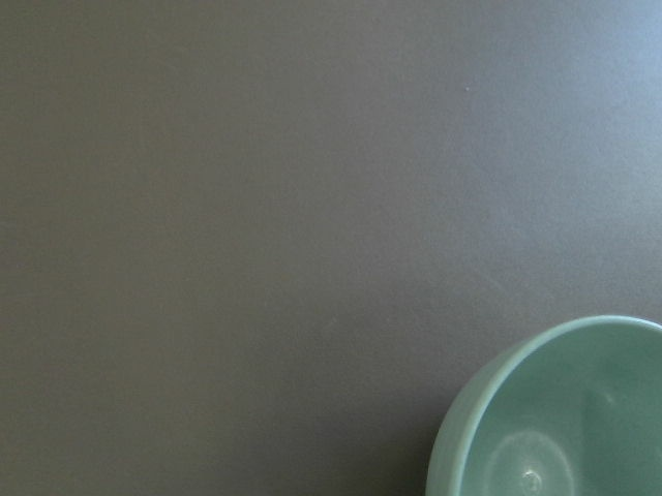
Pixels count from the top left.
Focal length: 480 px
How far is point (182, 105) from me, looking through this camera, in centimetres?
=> 20.0
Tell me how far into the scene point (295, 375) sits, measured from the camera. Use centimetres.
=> 18.7
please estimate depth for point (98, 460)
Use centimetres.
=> 16.4
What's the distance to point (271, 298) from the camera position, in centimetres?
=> 19.2
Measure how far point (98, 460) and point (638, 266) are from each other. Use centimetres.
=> 25.5
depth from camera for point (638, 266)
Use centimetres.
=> 24.1
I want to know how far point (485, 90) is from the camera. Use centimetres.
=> 24.1
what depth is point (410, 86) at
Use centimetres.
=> 23.1
